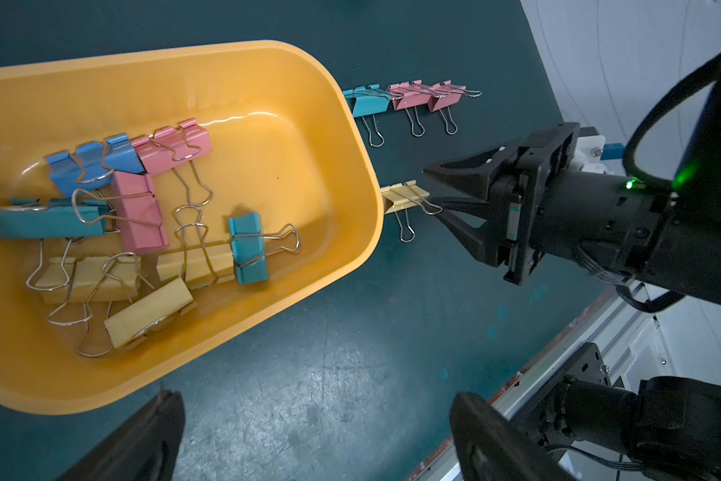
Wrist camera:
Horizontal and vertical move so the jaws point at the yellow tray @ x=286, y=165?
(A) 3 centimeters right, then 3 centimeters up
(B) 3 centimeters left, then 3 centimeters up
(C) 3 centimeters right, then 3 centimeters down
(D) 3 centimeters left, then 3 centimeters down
B
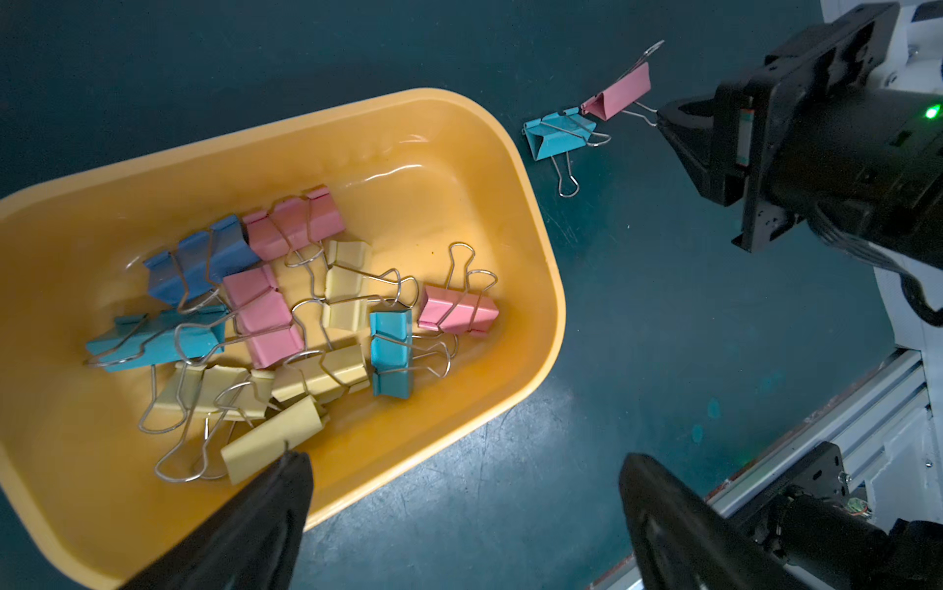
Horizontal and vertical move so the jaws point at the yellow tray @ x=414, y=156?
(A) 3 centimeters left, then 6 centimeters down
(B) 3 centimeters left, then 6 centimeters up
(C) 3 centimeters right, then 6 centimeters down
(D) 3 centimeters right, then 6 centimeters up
B
